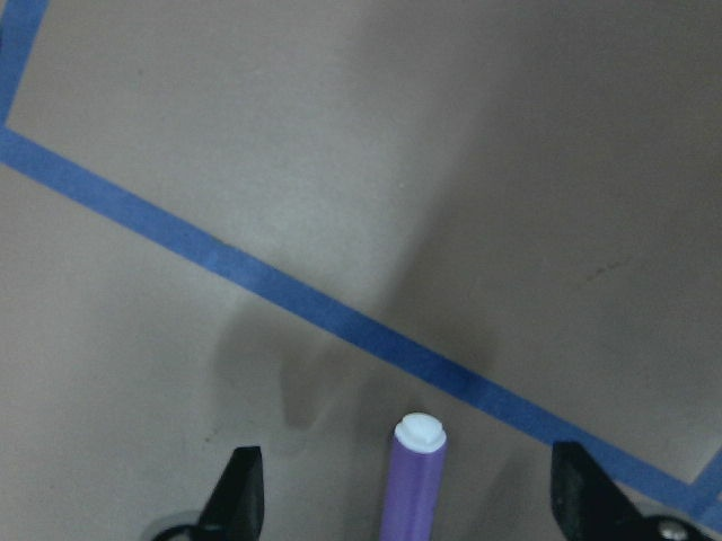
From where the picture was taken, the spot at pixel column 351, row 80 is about 139 millimeters away.
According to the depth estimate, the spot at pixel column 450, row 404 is 162 millimeters from the camera.
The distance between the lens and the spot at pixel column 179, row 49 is 138 millimeters.
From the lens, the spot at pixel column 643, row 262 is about 149 millimeters away.
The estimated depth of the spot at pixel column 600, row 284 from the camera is 151 millimeters.
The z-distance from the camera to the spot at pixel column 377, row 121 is 142 millimeters.
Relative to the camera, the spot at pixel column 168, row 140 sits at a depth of 144 millimeters.
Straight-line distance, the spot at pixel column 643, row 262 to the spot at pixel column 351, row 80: 97 millimeters.
